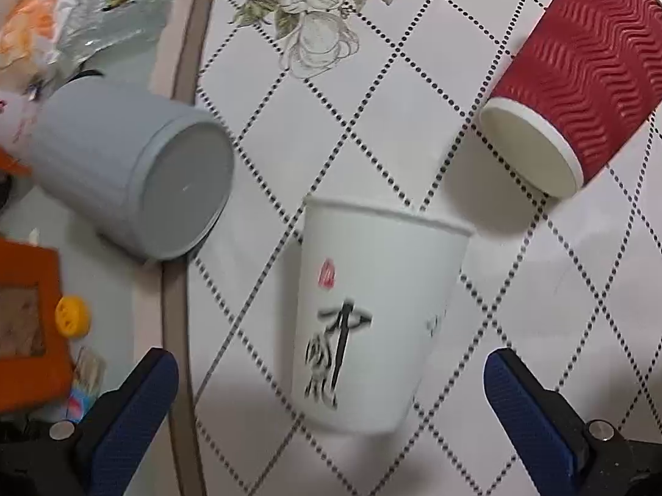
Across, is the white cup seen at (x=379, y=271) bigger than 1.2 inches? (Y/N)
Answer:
Y
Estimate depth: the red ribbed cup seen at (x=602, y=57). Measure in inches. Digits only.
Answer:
4.6
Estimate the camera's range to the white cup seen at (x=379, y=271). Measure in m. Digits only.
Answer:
0.128
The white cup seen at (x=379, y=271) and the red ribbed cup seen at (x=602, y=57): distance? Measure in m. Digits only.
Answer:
0.136
